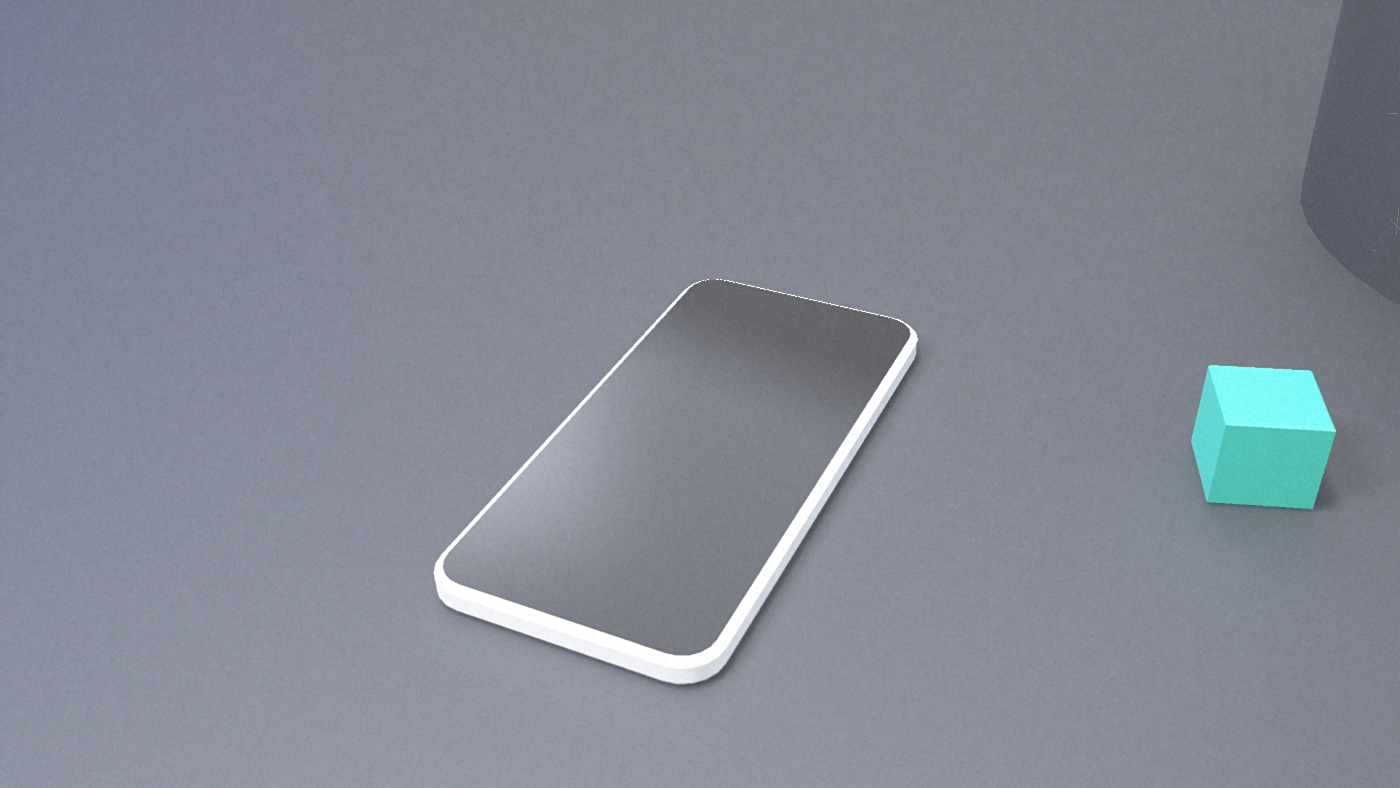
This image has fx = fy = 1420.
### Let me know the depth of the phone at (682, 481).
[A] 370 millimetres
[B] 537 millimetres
[A] 370 millimetres

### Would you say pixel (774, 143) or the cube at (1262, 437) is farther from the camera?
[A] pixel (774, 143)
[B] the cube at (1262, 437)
[A] pixel (774, 143)

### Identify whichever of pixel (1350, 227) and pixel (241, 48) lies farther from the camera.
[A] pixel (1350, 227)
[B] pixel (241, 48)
[B] pixel (241, 48)

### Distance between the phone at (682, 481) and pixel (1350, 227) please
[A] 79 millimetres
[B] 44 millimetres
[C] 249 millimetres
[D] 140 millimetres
[C] 249 millimetres

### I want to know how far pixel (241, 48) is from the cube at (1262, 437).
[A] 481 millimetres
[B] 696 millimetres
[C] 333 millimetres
[A] 481 millimetres

